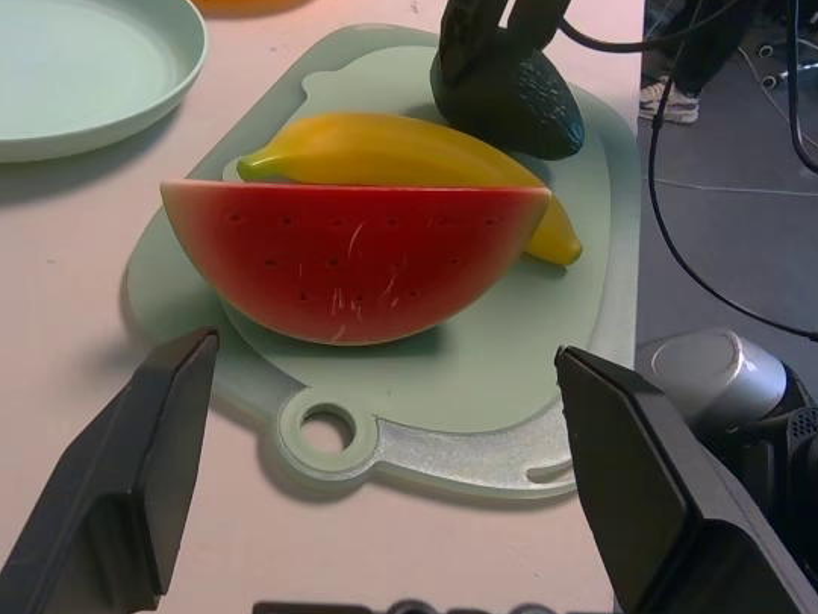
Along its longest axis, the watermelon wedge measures 0.113 m.
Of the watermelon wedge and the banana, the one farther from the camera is the banana.
